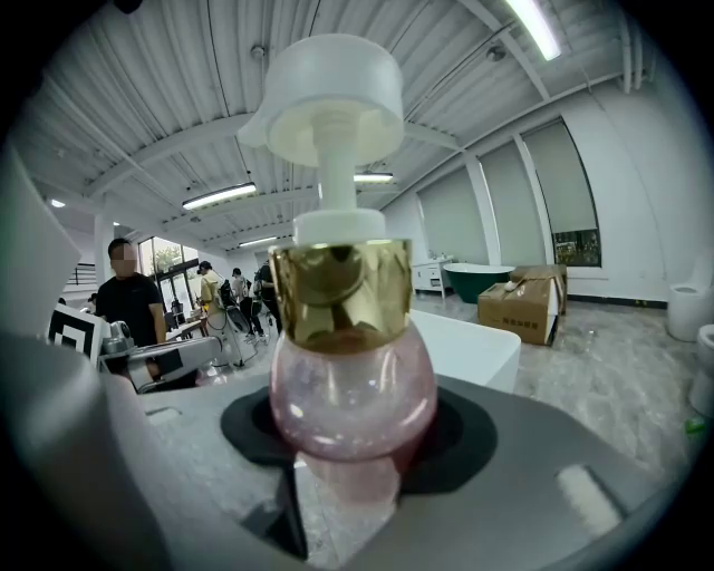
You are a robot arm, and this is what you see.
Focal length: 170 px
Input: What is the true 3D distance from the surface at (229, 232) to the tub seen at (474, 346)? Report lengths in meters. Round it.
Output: 5.9 m
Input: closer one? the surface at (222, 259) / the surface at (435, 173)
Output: the surface at (435, 173)
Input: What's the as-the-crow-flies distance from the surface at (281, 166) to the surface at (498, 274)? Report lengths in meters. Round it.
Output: 3.7 m
